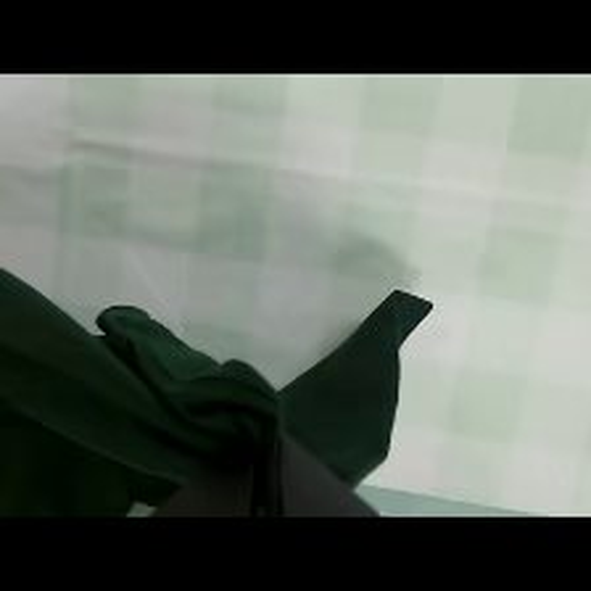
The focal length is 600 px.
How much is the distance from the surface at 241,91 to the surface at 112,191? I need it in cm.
9.2 centimeters
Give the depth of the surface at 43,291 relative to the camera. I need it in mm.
357 millimeters
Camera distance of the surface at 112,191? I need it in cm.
34.7 centimeters
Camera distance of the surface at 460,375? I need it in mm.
357 millimeters
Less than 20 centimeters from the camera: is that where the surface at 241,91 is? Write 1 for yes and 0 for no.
0
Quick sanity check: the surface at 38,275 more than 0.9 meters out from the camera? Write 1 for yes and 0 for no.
0
